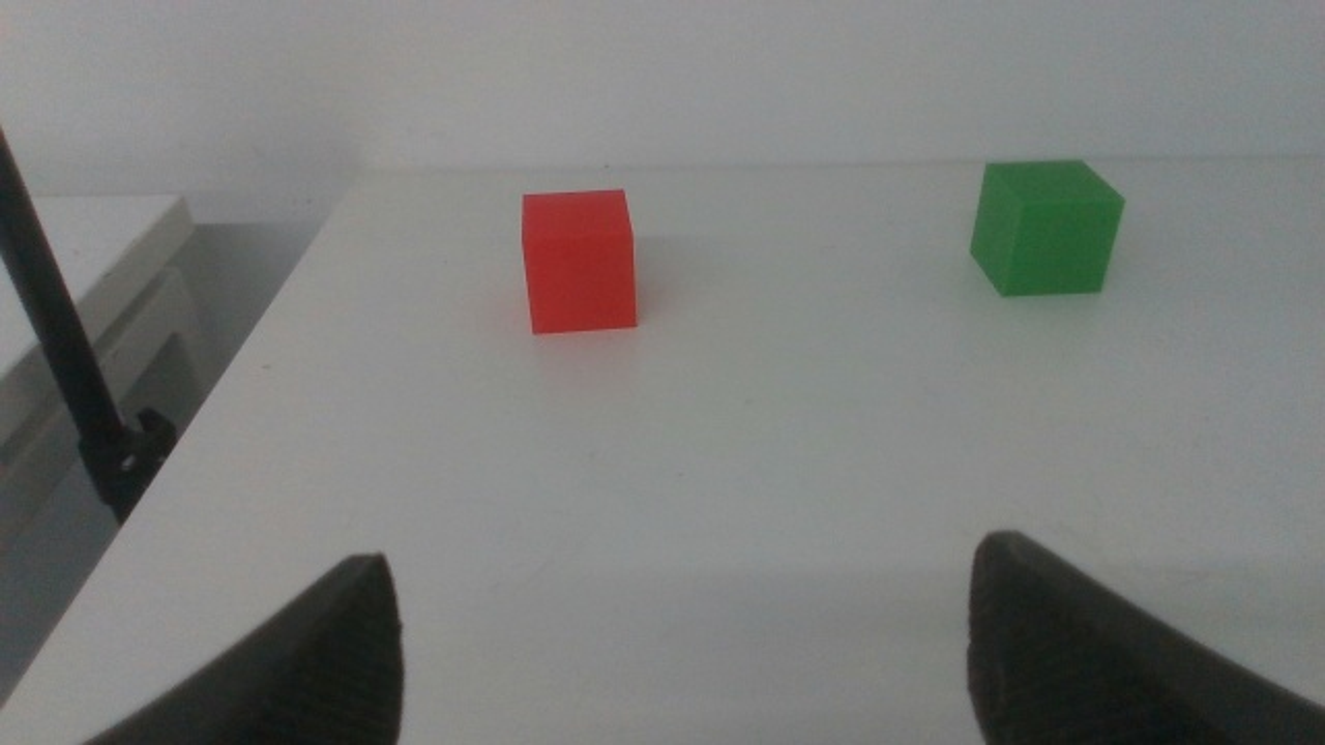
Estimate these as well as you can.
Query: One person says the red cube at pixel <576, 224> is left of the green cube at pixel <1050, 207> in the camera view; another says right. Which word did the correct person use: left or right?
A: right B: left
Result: B
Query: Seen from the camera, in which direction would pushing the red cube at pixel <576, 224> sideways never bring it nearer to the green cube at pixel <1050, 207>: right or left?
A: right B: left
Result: B
